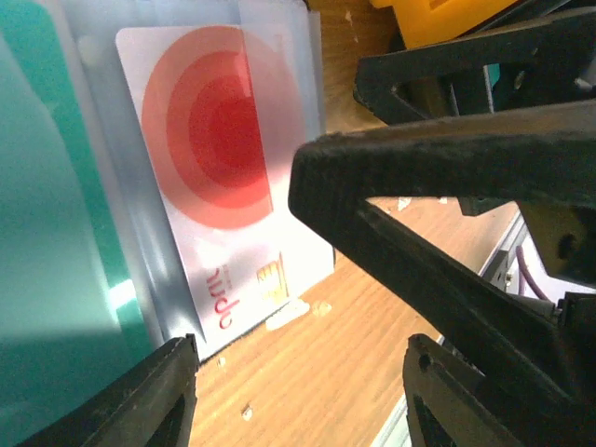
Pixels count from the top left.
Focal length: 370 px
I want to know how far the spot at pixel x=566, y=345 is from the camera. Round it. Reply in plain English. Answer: The distance from the camera to the spot at pixel x=566, y=345 is 7 cm.
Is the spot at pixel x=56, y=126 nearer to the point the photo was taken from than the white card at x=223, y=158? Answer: Yes
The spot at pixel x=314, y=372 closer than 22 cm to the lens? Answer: Yes
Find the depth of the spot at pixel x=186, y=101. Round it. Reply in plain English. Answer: As far as I can tell, the spot at pixel x=186, y=101 is 9 cm from the camera.
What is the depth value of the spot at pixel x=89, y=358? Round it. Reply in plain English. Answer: The distance between the camera and the spot at pixel x=89, y=358 comes out to 8 cm.
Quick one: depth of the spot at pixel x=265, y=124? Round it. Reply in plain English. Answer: The spot at pixel x=265, y=124 appears at a camera distance of 11 cm.
